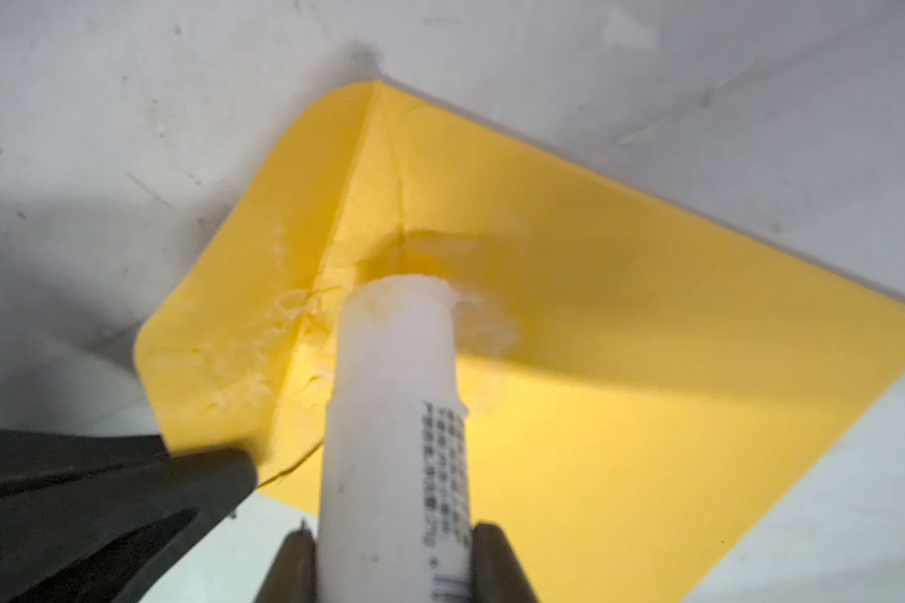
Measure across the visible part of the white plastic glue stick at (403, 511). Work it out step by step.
Actual size ≈ 2.3 cm
Edge pixels: (320, 511), (468, 511)
Size in pixels = 468 - 320 = 148 px
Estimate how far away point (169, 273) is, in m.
0.130
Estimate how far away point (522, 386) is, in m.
0.124
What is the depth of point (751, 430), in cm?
11.7
